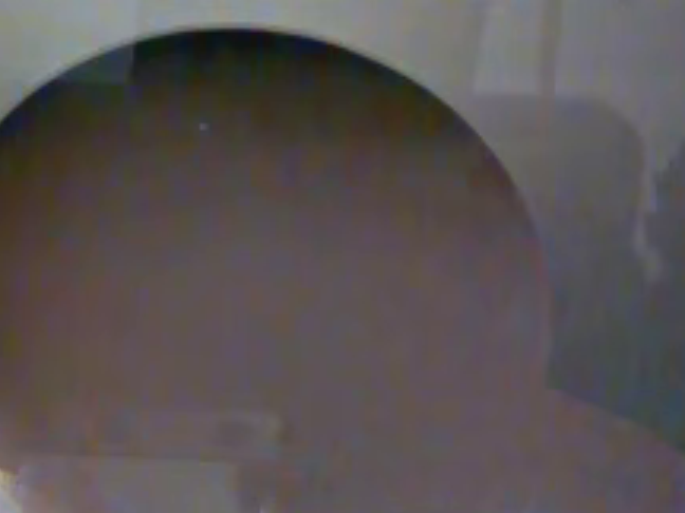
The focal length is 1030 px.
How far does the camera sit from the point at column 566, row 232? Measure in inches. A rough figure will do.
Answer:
Its depth is about 3 in.
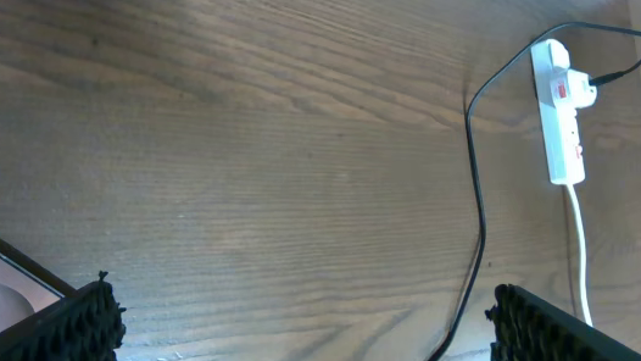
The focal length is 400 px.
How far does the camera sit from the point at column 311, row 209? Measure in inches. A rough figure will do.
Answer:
Its depth is about 13 in.
